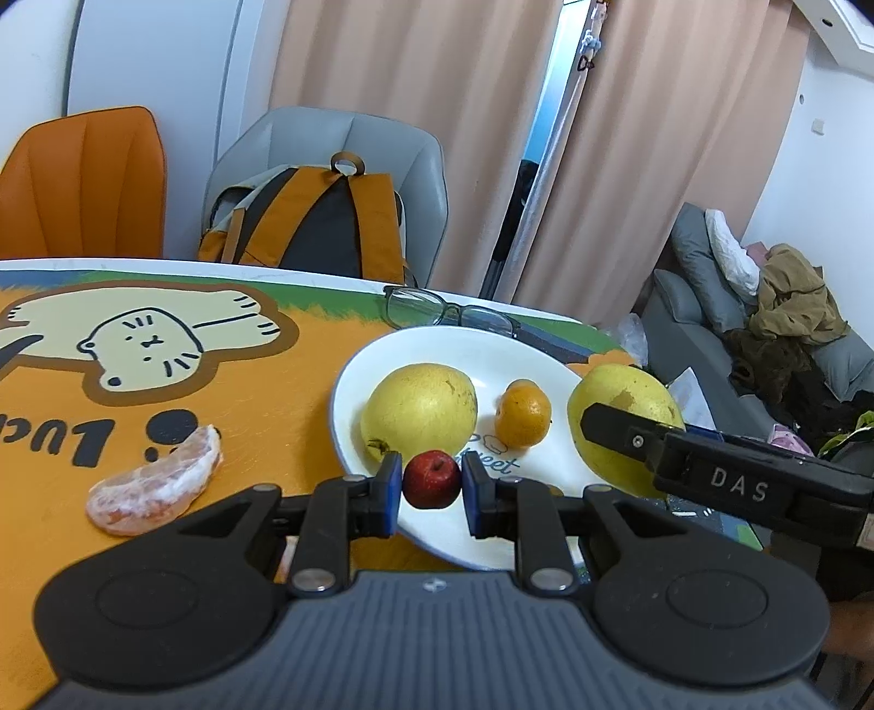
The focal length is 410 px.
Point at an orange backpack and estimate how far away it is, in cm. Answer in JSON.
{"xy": [323, 219], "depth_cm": 61.4}
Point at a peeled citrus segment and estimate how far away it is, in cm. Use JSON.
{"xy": [159, 481], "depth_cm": 16.8}
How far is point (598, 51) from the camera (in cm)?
108.2
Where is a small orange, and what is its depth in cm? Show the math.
Location: (523, 414)
Opposite edges: (522, 379), (522, 451)
Size in the image = 451 - 379 = 72 px
True size ≈ 4.9 cm
Distance from the camera = focal length · true size / size in the image = 410 · 4.9 / 72 = 27.9 cm
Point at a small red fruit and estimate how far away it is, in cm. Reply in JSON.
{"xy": [432, 479], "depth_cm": 12.6}
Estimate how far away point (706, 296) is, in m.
1.617
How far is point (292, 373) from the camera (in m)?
0.292
